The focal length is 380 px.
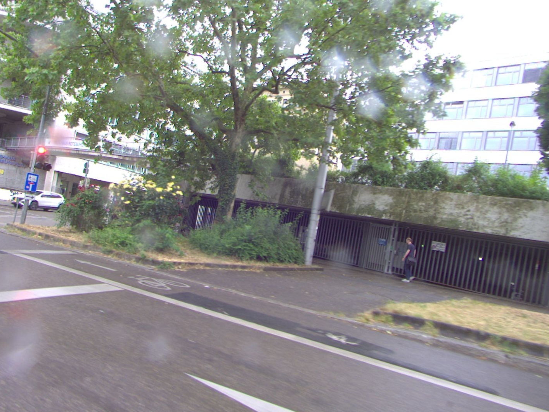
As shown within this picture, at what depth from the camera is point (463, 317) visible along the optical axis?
26.0 feet

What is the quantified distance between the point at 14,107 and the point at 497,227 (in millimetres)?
40491

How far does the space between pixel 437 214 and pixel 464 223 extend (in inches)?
43.6

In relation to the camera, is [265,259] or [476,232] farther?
[476,232]

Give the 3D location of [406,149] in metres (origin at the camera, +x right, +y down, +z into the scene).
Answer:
(4.34, -1.80, 13.28)

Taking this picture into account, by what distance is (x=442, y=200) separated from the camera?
58.4 ft

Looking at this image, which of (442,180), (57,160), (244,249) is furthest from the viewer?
(57,160)

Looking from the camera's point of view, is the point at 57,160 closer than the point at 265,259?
No

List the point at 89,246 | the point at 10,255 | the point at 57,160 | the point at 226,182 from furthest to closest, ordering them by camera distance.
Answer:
the point at 57,160 > the point at 226,182 > the point at 89,246 > the point at 10,255

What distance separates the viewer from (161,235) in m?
11.5

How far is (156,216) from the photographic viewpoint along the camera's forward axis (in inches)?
449

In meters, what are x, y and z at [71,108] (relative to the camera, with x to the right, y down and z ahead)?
(-10.38, -4.81, 18.96)

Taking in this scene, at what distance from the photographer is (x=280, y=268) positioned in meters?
13.5

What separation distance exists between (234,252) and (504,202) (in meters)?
11.4

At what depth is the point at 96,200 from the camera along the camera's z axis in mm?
13110

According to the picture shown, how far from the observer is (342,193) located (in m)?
20.5

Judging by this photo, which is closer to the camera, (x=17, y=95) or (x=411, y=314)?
(x=411, y=314)

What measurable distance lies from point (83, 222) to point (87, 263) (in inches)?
203

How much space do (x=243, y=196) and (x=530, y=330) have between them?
18.1 m

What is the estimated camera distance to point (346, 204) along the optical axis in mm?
20191

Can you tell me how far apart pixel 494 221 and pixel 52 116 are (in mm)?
19228

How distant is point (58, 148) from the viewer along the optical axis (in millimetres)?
30906

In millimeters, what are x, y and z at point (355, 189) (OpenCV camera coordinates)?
(4125, -799, 20179)
